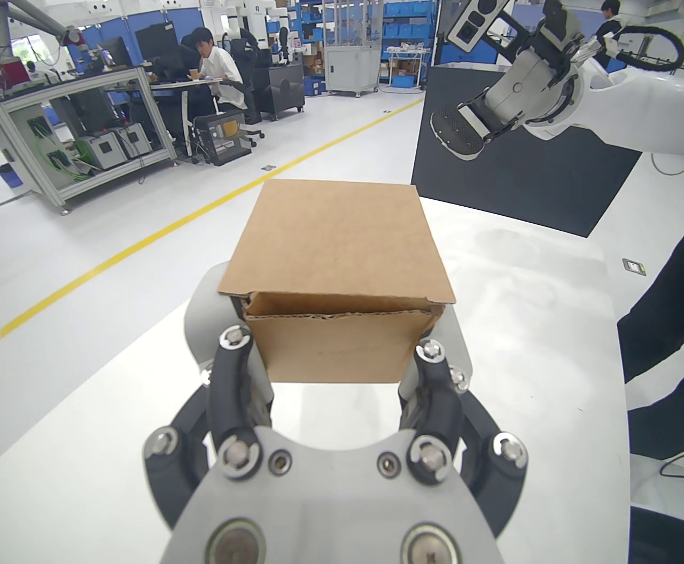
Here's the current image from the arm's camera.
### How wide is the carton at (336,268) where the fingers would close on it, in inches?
3.4 inches

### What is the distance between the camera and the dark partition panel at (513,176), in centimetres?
93.9 centimetres

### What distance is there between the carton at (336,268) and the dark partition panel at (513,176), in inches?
45.5 inches

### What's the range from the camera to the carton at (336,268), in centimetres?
9.8 centimetres

